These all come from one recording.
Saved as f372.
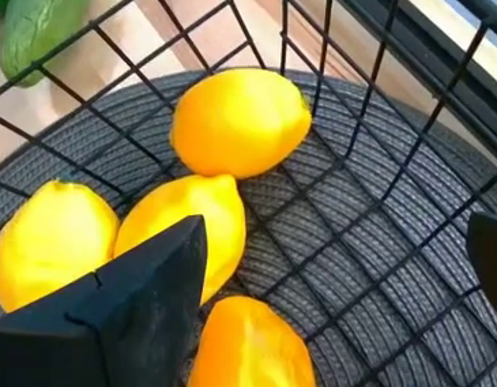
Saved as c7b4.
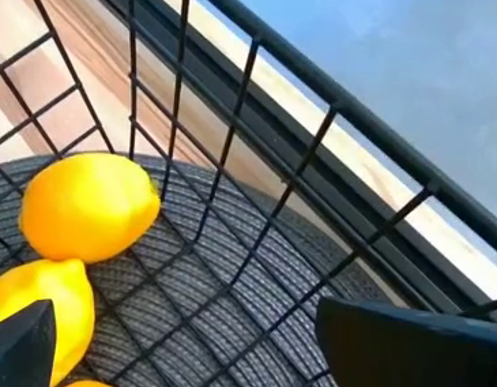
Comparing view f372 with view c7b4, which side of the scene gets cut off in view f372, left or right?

right

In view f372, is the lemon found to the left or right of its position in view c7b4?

right

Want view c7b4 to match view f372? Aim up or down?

down

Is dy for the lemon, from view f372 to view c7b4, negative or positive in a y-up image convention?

negative

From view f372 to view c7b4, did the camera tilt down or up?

up

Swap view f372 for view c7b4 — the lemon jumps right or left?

left

